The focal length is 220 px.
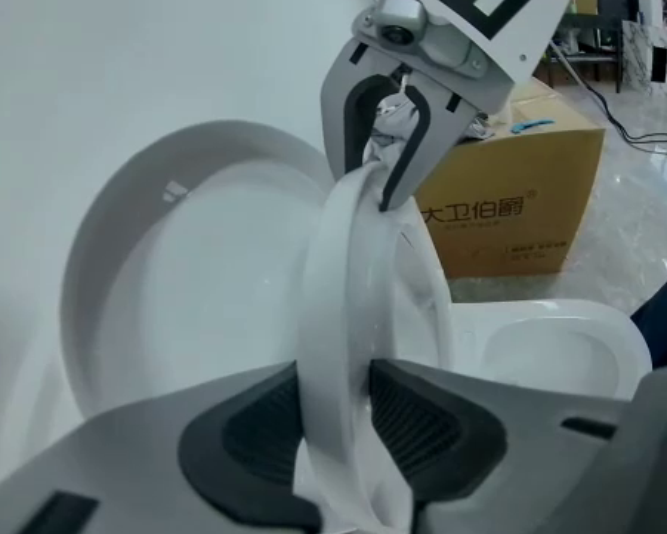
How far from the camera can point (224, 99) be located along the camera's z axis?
34.6 centimetres

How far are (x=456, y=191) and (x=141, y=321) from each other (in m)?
0.743

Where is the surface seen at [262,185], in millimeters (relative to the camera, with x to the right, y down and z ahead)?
(-70, -79, 204)

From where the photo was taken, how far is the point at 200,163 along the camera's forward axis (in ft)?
0.496

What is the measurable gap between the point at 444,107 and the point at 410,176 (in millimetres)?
52

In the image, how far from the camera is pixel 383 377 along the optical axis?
8.8cm

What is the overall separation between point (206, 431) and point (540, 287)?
113.3 cm

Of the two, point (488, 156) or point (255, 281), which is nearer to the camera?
point (255, 281)

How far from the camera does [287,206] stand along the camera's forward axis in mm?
227

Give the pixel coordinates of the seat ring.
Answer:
(364, 280)

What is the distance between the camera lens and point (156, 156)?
0.111 meters

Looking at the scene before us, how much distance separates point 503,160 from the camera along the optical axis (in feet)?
1.567

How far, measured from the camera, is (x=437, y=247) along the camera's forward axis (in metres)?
0.828

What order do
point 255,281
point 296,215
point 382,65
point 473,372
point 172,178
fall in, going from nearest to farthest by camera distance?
1. point 382,65
2. point 172,178
3. point 255,281
4. point 296,215
5. point 473,372

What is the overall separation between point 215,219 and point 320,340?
13.3 centimetres

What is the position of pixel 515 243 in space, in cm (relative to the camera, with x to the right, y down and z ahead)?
(66.9, -8.1, 68.0)

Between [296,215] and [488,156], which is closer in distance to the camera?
[296,215]

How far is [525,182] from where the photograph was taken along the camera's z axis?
499mm
